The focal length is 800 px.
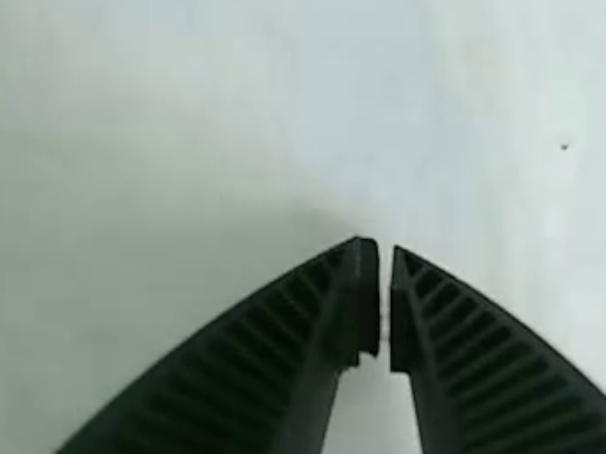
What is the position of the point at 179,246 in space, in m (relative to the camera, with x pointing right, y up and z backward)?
(-0.020, -0.003, -0.135)

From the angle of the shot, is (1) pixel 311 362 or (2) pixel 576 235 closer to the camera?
(1) pixel 311 362

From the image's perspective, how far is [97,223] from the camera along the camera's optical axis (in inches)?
5.34

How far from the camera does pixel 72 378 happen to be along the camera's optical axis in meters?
0.140

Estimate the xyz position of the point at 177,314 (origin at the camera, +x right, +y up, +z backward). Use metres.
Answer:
(-0.020, -0.014, -0.137)

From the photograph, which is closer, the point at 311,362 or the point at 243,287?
the point at 311,362

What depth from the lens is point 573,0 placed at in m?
0.124

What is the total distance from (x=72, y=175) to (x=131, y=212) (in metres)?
0.011

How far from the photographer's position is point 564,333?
0.434 ft

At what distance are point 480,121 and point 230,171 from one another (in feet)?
0.136

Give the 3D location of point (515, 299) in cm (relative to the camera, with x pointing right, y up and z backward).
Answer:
(3.5, -1.2, -13.2)

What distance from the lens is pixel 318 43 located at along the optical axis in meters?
0.128

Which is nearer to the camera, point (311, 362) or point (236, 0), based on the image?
point (311, 362)

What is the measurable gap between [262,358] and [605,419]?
4.2 cm

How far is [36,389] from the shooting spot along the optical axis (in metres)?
0.140

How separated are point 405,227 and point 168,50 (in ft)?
0.155

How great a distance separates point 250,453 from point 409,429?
53 millimetres

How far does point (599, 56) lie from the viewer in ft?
0.410

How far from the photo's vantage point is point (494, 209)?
130mm

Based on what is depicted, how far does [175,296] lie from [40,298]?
0.069 ft

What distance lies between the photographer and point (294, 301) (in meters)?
0.115
